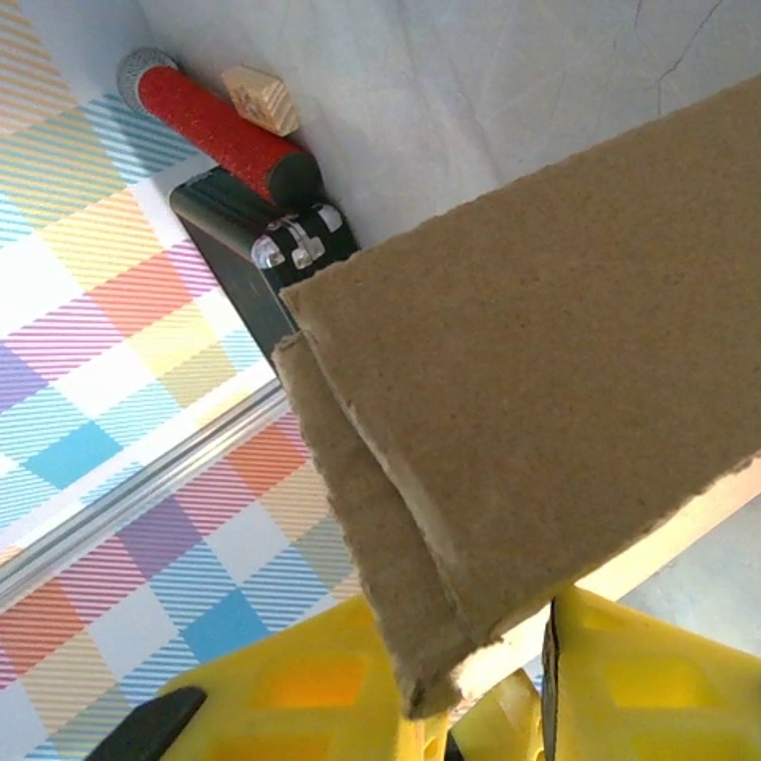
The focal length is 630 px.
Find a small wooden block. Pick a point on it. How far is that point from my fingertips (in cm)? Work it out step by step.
Where the fingertips would meet: pixel (484, 617), depth ≈ 9.3 cm
Small wooden block: pixel (257, 94), depth ≈ 36.5 cm
Forward = object depth − fingertip depth = 36.5 − 9.3 = 27.2 cm
Right of the fingertips ≈ -13.0 cm
Down from the fingertips ≈ -20.5 cm
Total distance = √(forward² + right² + down²) = √(27.2² + (-13.0)² + (-20.5)²) = 36.5 cm
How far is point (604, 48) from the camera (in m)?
0.180
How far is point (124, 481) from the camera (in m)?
0.869
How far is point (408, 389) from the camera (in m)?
0.082
